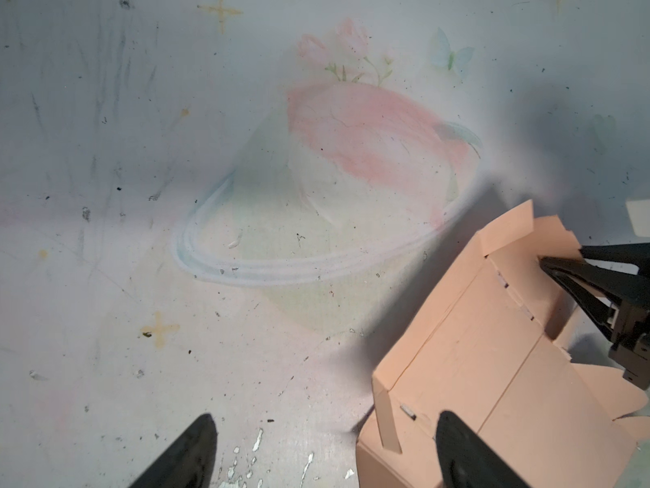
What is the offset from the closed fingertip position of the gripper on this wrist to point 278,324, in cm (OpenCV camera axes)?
(-3.5, 0.1, 12.0)

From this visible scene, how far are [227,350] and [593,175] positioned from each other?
15.78 inches

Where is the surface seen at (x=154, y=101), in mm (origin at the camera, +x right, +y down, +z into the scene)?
(-120, -92, 200)

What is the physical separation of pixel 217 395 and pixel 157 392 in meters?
0.041

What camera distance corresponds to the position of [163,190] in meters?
0.197

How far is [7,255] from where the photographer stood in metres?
0.172

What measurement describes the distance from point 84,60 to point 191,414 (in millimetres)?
237

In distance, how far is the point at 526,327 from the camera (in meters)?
0.267

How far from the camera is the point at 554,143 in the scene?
0.289m

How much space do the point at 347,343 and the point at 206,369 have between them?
0.359 feet

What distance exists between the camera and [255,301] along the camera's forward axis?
20.7cm

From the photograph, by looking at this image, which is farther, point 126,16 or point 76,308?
point 126,16

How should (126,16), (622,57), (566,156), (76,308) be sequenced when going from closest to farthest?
(76,308) → (126,16) → (566,156) → (622,57)

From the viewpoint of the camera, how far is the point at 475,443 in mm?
72

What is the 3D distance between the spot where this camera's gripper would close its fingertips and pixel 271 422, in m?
0.141

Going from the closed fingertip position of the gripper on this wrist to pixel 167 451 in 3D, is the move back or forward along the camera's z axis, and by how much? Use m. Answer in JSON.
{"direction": "back", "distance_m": 0.017}

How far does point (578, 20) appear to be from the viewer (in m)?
0.305

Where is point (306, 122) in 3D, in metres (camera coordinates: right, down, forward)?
(-0.015, -0.089, 0.226)

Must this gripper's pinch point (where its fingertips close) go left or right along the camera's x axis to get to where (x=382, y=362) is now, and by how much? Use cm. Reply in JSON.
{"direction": "right", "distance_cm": 5.0}

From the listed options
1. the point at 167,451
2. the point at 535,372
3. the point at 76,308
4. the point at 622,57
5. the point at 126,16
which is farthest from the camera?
the point at 622,57

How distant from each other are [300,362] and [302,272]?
6.6 centimetres

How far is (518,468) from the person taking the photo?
0.256 metres

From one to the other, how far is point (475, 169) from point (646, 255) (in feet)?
0.450

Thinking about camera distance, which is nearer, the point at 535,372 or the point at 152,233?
the point at 152,233

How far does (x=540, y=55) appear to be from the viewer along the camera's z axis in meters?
0.290

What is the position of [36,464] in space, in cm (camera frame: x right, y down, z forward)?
(-18.9, 13.4, 16.7)

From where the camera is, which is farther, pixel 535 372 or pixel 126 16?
pixel 535 372
